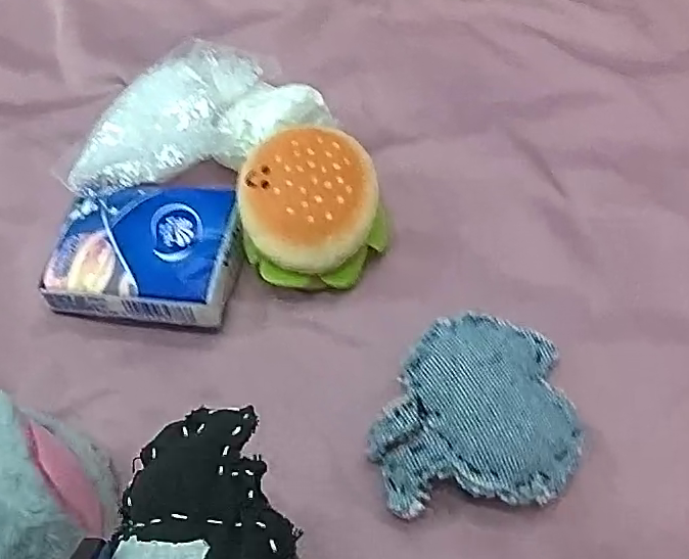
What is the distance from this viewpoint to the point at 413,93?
0.330 m

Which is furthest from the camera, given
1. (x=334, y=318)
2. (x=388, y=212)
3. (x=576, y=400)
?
(x=388, y=212)

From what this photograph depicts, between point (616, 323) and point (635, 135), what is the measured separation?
0.308 ft

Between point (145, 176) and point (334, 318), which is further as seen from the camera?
point (145, 176)

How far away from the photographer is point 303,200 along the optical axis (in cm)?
26.2

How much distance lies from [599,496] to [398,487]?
0.064 m

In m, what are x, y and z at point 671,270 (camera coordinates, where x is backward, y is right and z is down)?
(-0.264, 0.121, -0.006)

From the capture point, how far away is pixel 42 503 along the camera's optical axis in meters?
0.192

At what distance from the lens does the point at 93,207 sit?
0.952 feet

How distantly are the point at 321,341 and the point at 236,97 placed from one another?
0.114 m

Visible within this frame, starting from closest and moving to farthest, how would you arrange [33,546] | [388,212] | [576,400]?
[33,546] → [576,400] → [388,212]

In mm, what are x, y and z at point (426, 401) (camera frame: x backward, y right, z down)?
(-228, 25, 36)

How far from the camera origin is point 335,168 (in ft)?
0.881

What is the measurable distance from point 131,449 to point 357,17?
0.234 meters

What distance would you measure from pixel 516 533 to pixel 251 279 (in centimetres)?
13.2

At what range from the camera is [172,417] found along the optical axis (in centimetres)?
25.6

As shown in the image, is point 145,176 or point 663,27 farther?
point 663,27

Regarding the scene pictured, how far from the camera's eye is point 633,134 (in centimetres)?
30.3

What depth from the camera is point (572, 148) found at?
0.988 feet

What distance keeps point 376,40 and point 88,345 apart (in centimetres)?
19.5

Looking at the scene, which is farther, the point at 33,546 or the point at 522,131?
the point at 522,131

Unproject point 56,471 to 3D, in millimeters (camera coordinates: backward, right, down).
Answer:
(-205, -83, 55)

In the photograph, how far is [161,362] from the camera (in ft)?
0.886
